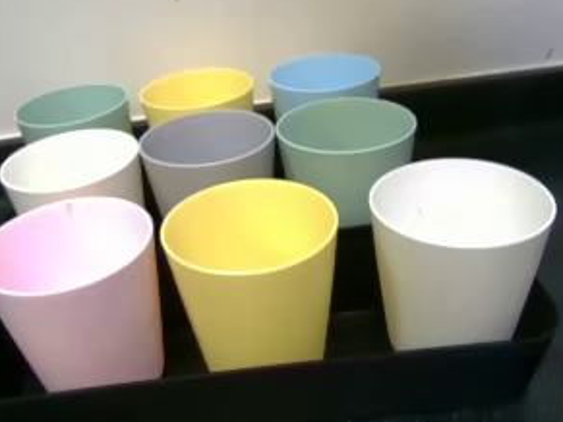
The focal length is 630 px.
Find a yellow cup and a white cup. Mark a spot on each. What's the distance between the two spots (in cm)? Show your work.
Yellow cup: at (248, 233), depth ≈ 29.4 cm
White cup: at (463, 211), depth ≈ 28.6 cm
Gap across the image ≈ 9.9 cm
Depth gap = 29.4 − 28.6 = 0.8 cm
Straight-line distance = √(gap across the image² + depth gap²) = √(9.9² + 0.8²) = 9.9 cm
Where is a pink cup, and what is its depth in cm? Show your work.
Position in the image: (64, 264)
Edges: (57, 202), (78, 387)
Span in the image = √((78 − 57)² + (387 − 202)²) = 186 px
True span ≈ 8.3 cm
Distance = focal length × true span / span in the image = 630 × 8.3 / 186 = 28.1 cm
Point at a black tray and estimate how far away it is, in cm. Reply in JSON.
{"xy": [368, 380], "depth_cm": 26.8}
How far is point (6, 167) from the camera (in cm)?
33.0
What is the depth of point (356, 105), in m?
0.360
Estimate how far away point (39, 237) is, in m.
0.284
